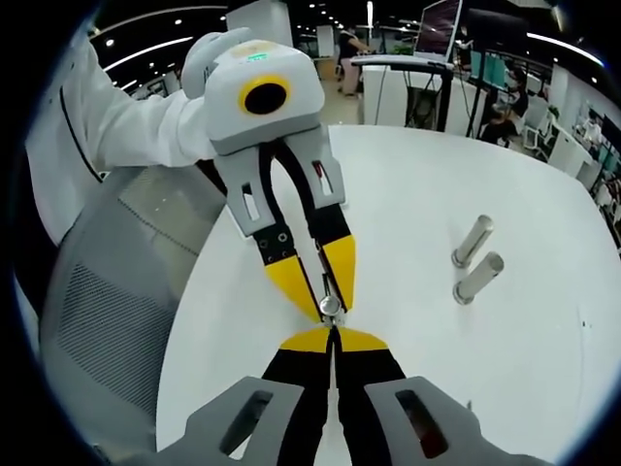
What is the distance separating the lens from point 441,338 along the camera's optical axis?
0.151 metres

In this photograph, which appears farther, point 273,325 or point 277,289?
point 277,289

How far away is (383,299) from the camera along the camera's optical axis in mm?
184

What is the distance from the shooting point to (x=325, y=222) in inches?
5.04

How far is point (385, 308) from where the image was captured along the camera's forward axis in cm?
17.8

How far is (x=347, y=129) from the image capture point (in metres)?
0.418

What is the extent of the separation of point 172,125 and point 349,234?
0.207m

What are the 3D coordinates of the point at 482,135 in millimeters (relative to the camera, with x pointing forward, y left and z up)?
(1340, -1524, 978)

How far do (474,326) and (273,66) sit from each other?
25.5 centimetres

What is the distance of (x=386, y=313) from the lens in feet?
0.575

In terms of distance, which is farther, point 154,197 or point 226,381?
point 154,197

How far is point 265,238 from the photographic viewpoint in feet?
0.399

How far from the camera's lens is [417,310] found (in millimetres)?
172

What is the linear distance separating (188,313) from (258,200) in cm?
17.2

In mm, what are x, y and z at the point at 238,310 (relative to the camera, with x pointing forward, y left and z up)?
(191, 87, -74)

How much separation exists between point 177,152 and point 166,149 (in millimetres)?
18

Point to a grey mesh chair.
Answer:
[107, 290]

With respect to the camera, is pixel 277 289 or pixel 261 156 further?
pixel 277 289
